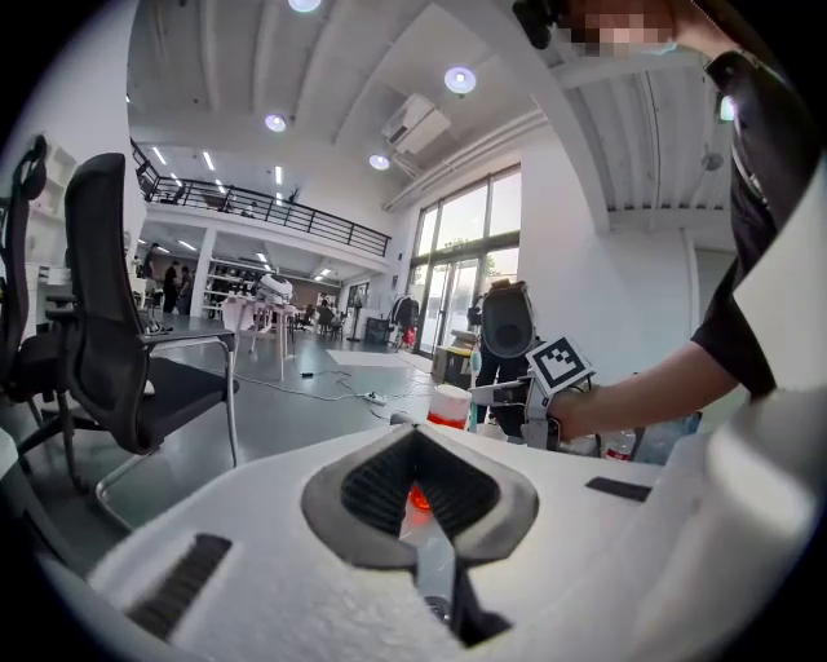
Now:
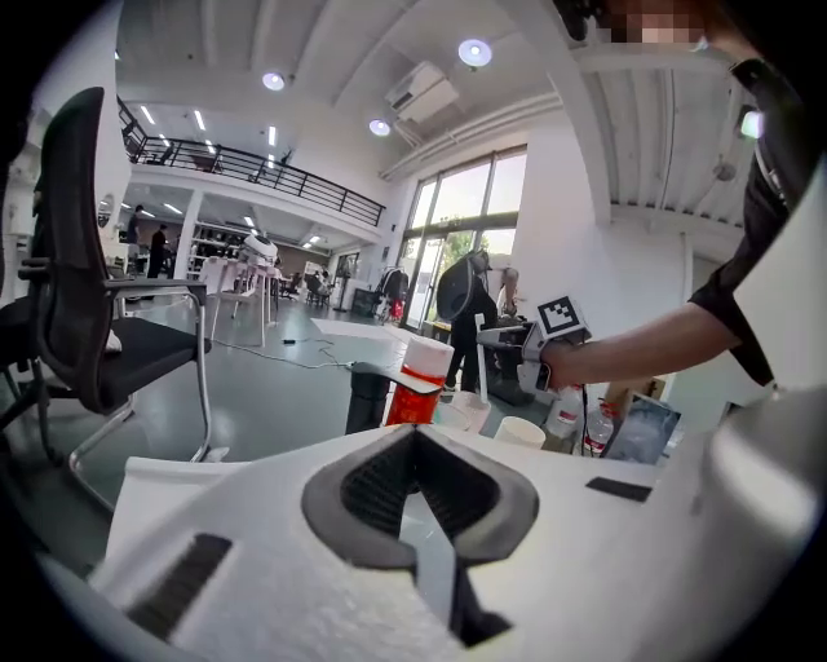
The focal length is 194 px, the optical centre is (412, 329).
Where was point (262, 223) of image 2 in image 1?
[274, 258]
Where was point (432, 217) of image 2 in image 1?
[436, 244]
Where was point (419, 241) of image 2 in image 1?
[426, 267]
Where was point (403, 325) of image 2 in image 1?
[417, 351]
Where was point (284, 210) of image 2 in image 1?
[295, 245]
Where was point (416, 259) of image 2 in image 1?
[425, 285]
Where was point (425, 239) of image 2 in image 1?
[432, 265]
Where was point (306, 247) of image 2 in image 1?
[318, 280]
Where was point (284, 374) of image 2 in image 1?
[305, 407]
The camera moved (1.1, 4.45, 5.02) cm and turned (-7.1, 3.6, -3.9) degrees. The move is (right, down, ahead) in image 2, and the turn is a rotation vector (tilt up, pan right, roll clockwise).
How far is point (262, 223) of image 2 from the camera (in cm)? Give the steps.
In image 1: (274, 258)
Lens distortion: too large to triangulate
Depth ≈ 489.4 cm
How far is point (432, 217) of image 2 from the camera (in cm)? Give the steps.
In image 1: (436, 244)
Lens distortion: too large to triangulate
Depth ≈ 463.6 cm
